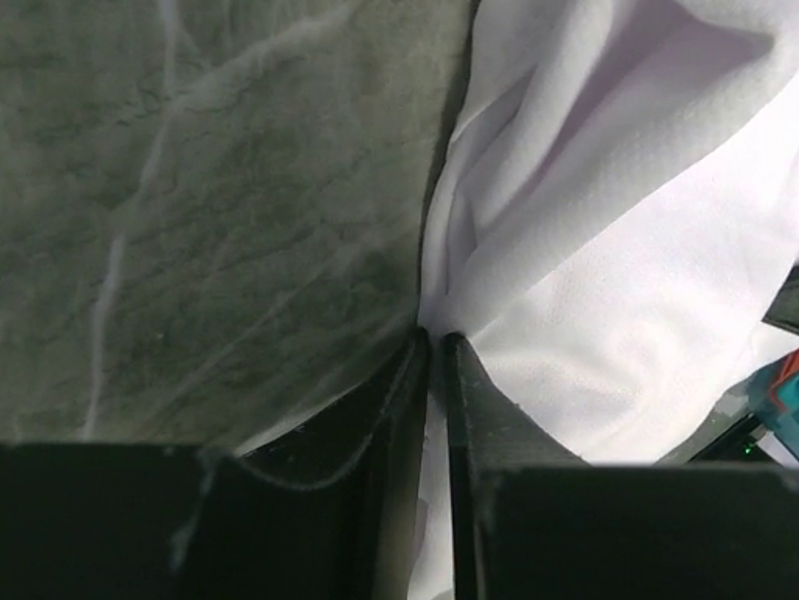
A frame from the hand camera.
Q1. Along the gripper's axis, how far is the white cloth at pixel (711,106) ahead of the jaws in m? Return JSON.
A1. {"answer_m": 0.005}

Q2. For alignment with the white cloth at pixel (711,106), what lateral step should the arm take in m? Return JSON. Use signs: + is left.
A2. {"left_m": -0.048}

